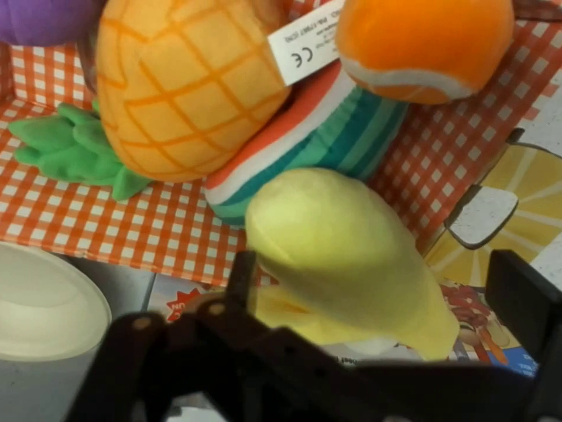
Point (274, 57) is how far from the banana plush toy at pixel (342, 252)?
A: 7.7 centimetres B: 56.4 centimetres C: 14.9 centimetres D: 29.0 centimetres
A
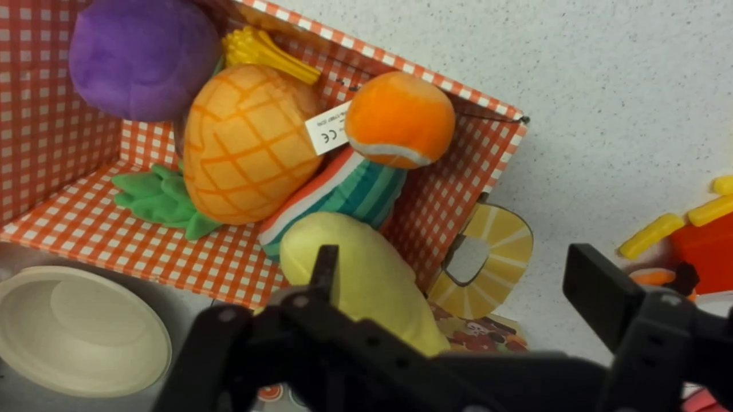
The pineapple at pixel (252, 143) is how far from point (567, 103)?
A: 7.3 centimetres B: 15.7 centimetres C: 10.7 centimetres D: 23.1 centimetres
D
